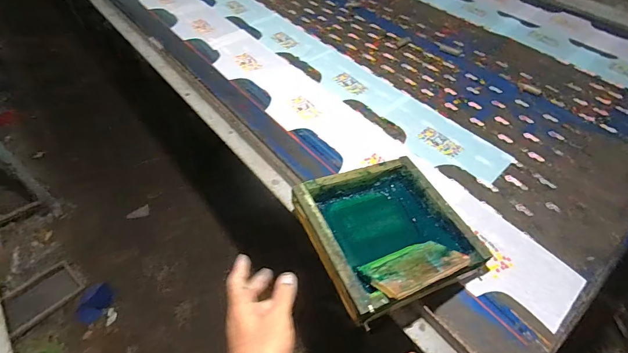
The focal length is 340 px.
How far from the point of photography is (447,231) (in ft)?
1.94

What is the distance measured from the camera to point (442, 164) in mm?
731

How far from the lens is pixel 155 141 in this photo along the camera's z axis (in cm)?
203.5

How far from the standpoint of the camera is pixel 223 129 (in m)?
0.83

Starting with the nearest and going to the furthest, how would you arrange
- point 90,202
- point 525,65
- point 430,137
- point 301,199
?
point 301,199
point 430,137
point 525,65
point 90,202

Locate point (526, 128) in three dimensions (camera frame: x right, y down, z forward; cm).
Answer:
(51.6, -11.6, 78.0)

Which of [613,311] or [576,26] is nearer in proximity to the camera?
[576,26]

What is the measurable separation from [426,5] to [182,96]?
908 millimetres

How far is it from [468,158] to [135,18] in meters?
1.19

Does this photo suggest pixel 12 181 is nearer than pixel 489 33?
No

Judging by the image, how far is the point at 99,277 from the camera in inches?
65.90

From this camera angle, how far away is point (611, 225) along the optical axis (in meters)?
0.63

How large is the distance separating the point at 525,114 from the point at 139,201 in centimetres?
187.3

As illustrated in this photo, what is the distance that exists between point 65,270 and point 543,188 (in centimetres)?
198.4

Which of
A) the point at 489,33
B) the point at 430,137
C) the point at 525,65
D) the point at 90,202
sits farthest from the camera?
the point at 90,202

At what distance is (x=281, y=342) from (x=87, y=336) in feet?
4.95

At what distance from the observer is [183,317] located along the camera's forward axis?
1.58m

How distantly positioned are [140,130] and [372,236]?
189.8 centimetres

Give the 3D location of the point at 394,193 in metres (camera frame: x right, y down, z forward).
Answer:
(0.160, 0.032, 0.659)

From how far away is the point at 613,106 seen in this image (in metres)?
0.82

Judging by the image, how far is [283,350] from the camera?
1.220 feet

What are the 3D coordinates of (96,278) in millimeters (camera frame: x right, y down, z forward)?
(-1010, 476, 1670)

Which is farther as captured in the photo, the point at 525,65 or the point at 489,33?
the point at 489,33
